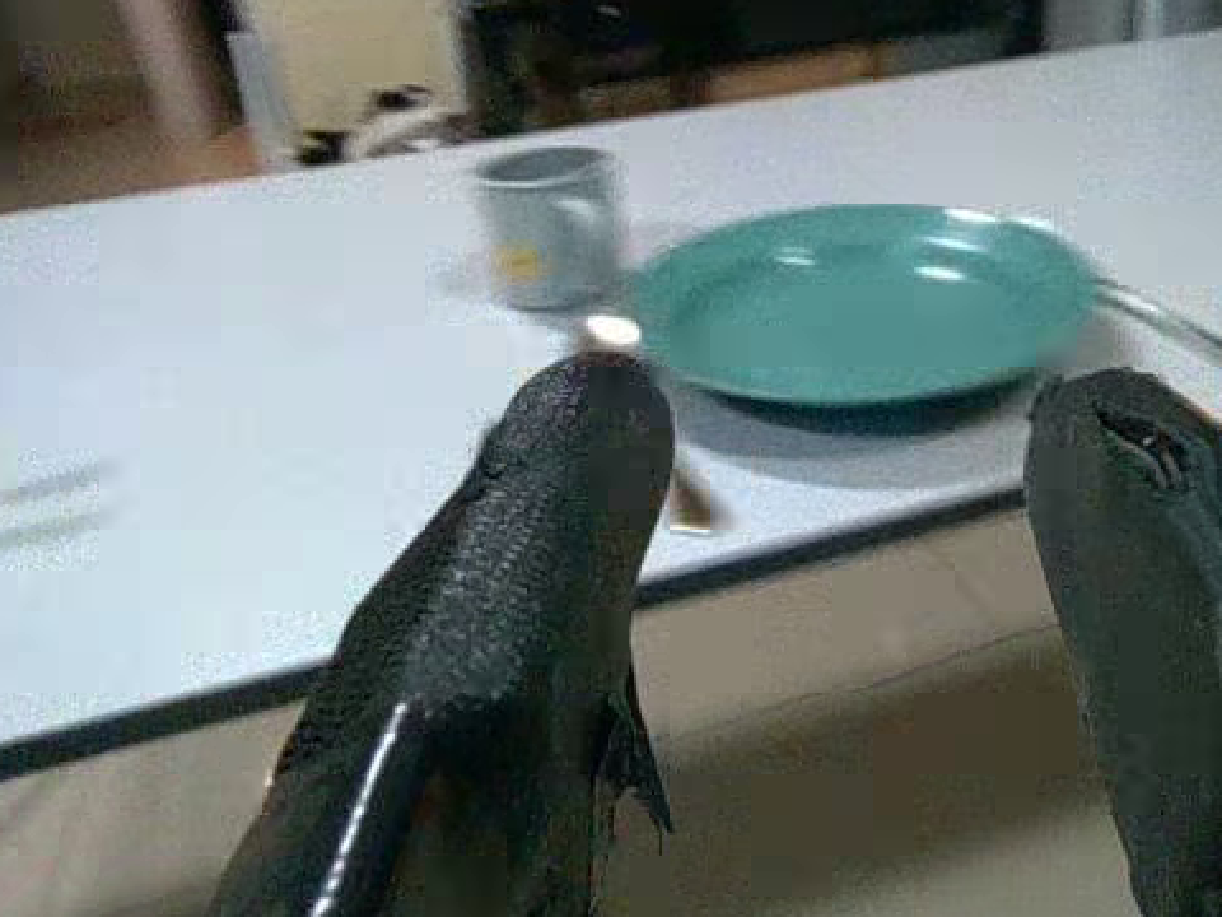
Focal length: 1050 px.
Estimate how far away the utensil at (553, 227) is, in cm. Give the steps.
Real size ≈ 7.2 cm
Opposite edges: (488, 233), (617, 222)
Size in pixels = √((617 - 488)² + (233 - 222)²) = 129 px
Depth = focal length × real size / size in pixels = 1050 × 7.2 / 129 = 58.6 cm
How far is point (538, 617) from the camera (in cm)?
6.3
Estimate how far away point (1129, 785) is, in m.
0.07
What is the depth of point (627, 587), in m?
0.08
